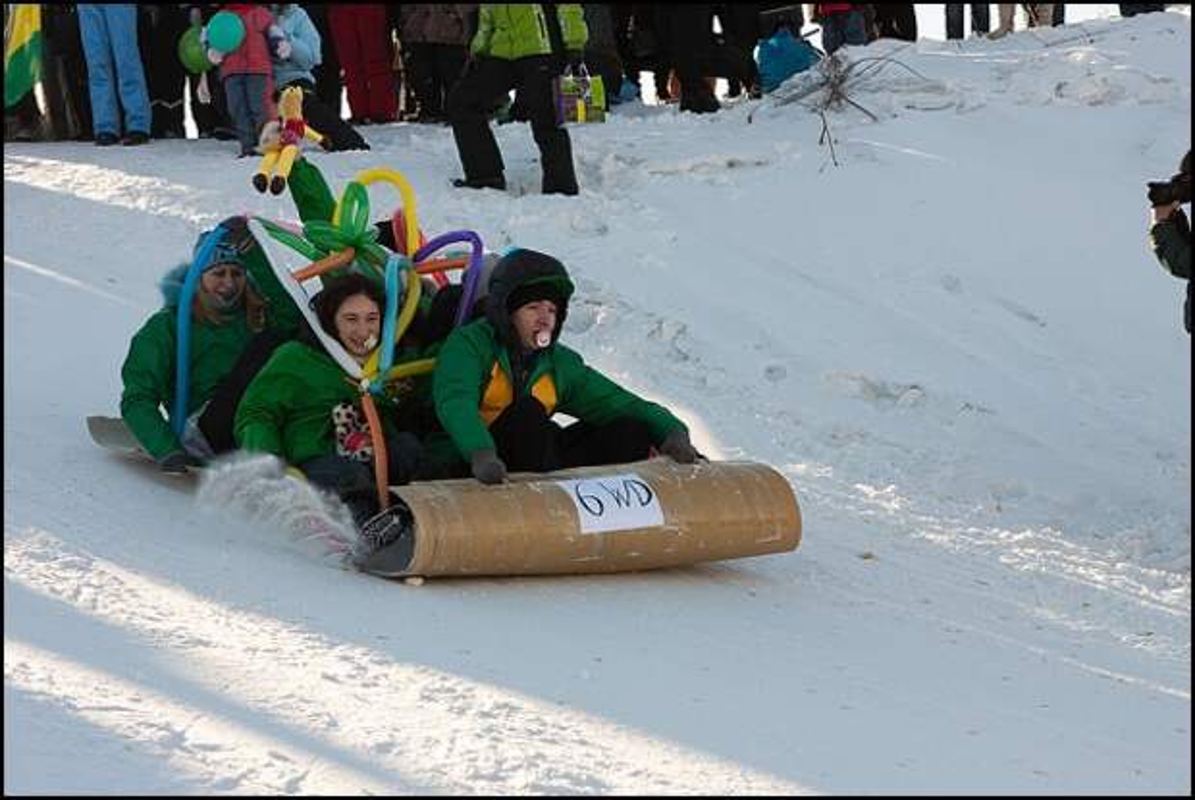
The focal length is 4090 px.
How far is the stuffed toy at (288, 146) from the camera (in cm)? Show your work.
Opposite edges: (304, 91), (257, 191)
True size ≈ 39.3 cm
Size in the image = √((304 − 257)² + (191 − 91)²) = 110 px
Depth = focal length × true size ÷ size in the image = 4090 × 39.3 ÷ 110 = 1461.2 cm
